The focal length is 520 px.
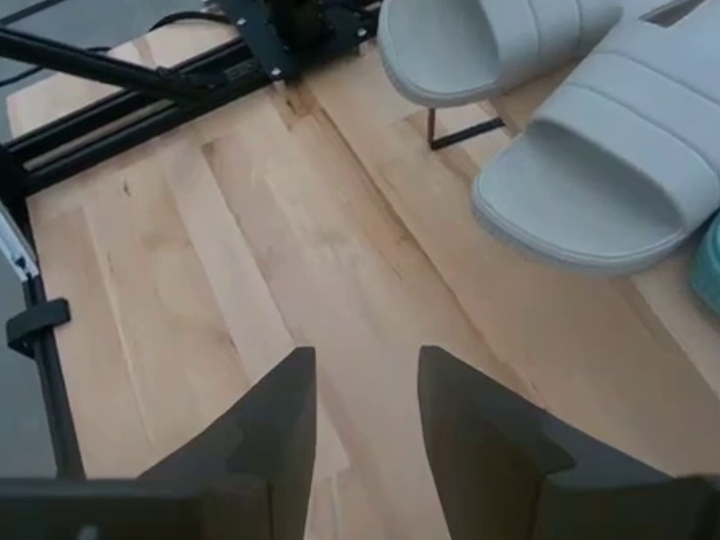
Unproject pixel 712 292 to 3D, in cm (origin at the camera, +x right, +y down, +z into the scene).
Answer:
(15.9, 1.0, 24.4)

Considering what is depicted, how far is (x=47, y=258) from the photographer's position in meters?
0.51

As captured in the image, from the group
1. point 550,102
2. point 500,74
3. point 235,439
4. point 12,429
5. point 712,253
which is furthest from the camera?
point 12,429

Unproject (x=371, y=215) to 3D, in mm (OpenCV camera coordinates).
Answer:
(9, -52, 492)

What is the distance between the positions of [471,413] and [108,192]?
21.92 inches

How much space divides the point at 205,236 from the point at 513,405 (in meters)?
0.46

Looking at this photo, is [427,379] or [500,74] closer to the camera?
[427,379]

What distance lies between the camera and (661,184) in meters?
0.25

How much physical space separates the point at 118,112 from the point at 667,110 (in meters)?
0.54

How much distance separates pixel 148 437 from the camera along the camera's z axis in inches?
16.22

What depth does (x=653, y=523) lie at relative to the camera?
44 mm

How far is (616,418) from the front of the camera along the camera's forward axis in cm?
38.5

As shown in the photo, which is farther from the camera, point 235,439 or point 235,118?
point 235,118

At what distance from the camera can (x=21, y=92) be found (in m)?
0.62

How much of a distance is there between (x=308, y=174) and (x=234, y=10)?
259 mm

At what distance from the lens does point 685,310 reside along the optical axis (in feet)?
0.86

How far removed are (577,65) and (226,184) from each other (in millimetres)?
345

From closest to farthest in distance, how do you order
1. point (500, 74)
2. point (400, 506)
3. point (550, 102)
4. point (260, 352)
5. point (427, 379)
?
point (427, 379) < point (550, 102) < point (500, 74) < point (400, 506) < point (260, 352)

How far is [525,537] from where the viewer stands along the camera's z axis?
64 millimetres

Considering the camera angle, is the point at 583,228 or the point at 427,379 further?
the point at 583,228

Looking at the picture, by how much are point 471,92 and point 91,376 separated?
15.30 inches

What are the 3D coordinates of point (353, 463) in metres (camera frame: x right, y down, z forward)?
(-0.006, 0.146, 0.388)

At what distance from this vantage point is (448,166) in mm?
509
